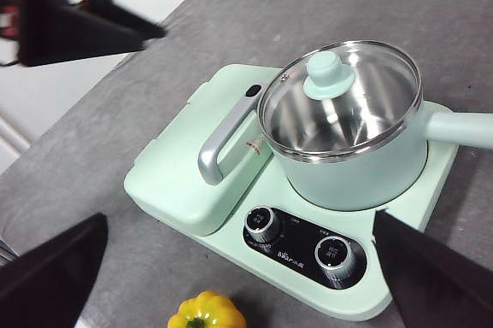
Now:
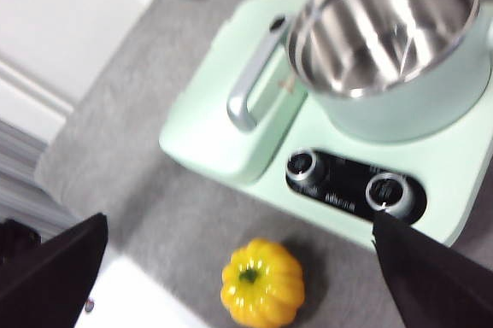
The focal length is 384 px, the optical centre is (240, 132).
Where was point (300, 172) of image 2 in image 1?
[257, 228]
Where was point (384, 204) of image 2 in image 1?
[329, 265]
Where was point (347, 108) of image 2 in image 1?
[305, 171]
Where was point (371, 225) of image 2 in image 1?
[316, 283]
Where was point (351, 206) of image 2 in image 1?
[300, 264]
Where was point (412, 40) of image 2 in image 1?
[364, 123]
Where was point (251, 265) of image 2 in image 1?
[199, 315]
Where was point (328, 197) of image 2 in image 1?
[280, 254]
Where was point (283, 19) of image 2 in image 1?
[258, 88]
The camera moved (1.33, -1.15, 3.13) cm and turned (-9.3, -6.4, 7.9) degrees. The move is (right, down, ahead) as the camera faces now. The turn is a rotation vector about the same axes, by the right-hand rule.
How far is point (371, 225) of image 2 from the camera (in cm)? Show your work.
Match in image 1: (316, 283)
Lens distortion: small
Corrected for the turn = (316, 283) rotated by (9.3, 6.4, -7.9) degrees = (373, 204)
Parallax in y = 204 - 225 = -21 px
Pixels from centre = 204 - 132 = 72 px
Depth = (focal length * move down - pixels from centre * move ahead) / parallax = (384 * (-1.15) - 72 * 3.13) / (-21) = (-441.6 - 225.36) / (-21) = -666.96 / (-21) = 31.8 cm
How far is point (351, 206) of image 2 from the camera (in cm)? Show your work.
Match in image 1: (300, 264)
Lens distortion: small
Corrected for the turn = (300, 264) rotated by (9.3, 6.4, -7.9) degrees = (355, 188)
Parallax in y = 188 - 206 = -18 px
Pixels from centre = 188 - 132 = 56 px
Depth = (focal length * move down - pixels from centre * move ahead) / parallax = (384 * (-1.15) - 56 * 3.13) / (-18) = (-441.6 - 175.28) / (-18) = -616.88 / (-18) = 34.3 cm
